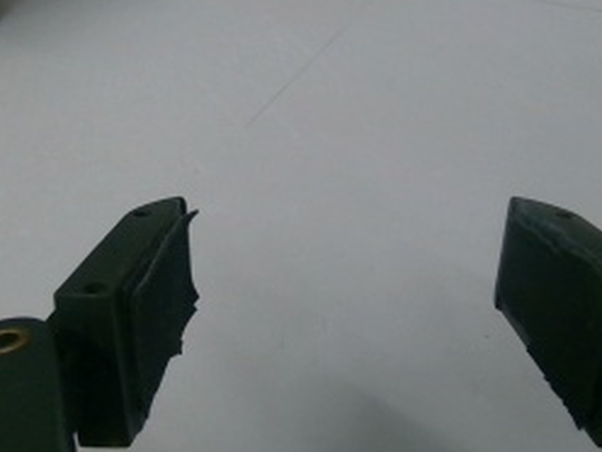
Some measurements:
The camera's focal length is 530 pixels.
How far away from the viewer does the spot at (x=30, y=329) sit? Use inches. 2.7 in
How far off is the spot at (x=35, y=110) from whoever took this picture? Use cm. 23.2 cm
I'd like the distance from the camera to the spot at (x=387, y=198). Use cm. 17.6 cm
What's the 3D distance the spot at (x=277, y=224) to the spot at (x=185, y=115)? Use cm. 7.4 cm
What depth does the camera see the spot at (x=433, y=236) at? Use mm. 164 mm
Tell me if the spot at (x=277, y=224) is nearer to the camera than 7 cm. No
